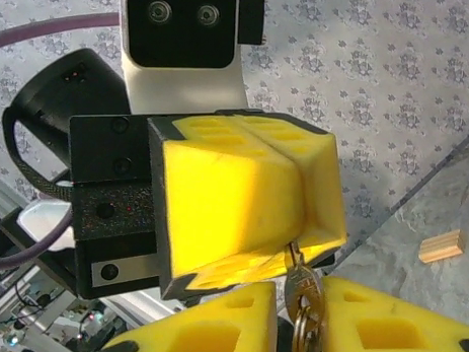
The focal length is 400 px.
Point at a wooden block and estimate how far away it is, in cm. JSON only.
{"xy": [440, 247], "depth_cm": 50.0}
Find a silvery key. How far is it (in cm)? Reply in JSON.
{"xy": [305, 298], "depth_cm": 8.6}
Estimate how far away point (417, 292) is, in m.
0.491
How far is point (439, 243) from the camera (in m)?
0.507
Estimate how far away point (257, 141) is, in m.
0.106
